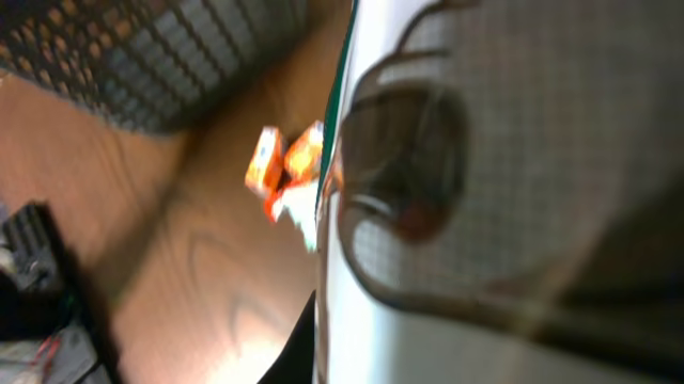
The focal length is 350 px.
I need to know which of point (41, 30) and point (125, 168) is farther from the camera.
My answer is point (125, 168).
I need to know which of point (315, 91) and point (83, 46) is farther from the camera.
My answer is point (315, 91).
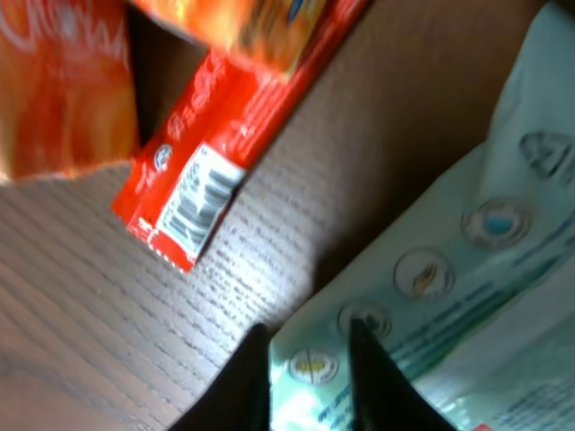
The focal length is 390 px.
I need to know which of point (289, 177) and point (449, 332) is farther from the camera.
My answer is point (289, 177).
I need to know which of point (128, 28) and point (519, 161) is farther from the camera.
My answer is point (128, 28).
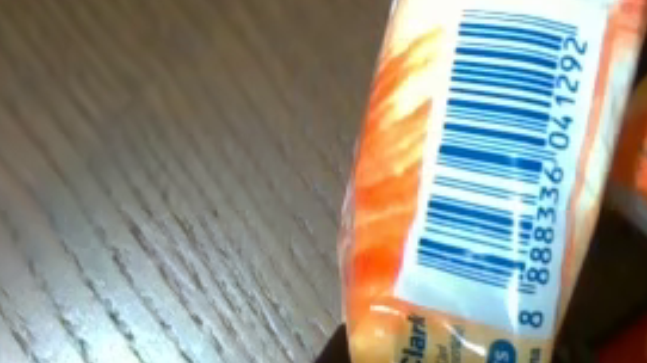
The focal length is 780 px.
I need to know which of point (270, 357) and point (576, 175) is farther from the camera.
My answer is point (270, 357).
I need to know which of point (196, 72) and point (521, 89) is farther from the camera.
My answer is point (196, 72).
